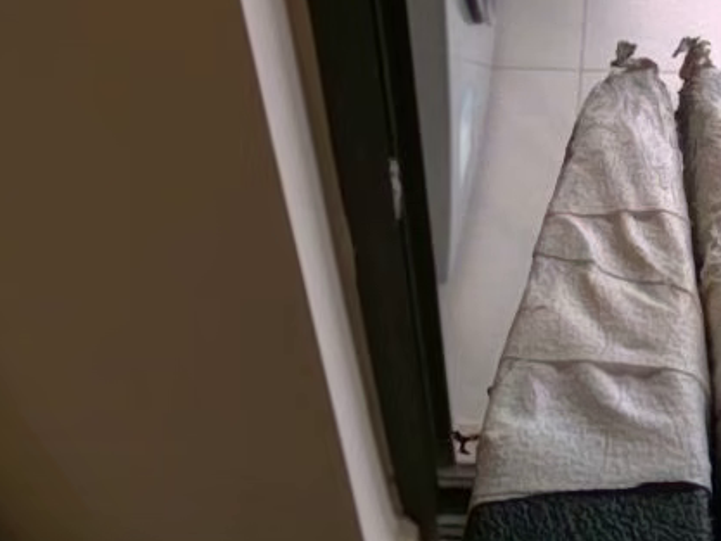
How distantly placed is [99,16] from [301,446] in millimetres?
381

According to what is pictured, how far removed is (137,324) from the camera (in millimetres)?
784

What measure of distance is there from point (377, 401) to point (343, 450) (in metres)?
0.126

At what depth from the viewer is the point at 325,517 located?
93.1cm

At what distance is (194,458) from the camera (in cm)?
89.9

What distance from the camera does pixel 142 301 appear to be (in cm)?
76.3

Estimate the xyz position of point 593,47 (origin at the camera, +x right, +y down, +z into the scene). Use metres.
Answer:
(0.358, -0.344, 1.692)

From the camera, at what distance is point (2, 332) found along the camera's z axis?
2.699 feet

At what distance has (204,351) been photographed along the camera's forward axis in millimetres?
790

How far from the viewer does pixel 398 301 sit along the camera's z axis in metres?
0.863

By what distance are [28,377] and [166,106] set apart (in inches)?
12.19

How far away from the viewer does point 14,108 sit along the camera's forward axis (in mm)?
654

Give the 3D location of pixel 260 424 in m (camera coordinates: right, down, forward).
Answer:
(-0.067, 0.108, 0.848)

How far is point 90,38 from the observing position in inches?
23.69

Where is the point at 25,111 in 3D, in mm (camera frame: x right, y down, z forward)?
(-179, -89, 652)

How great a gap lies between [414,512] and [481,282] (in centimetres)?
35.1
